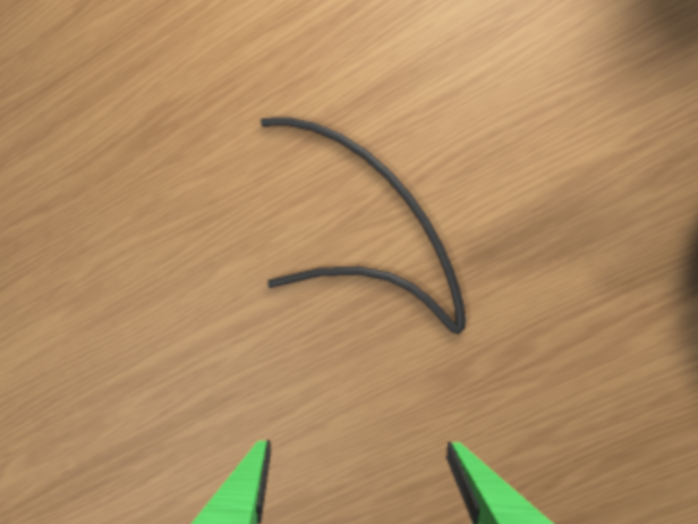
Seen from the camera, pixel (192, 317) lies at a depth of twenty-eight centimetres.
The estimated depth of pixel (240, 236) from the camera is twenty-eight centimetres.
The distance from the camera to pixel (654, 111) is twenty-four centimetres.
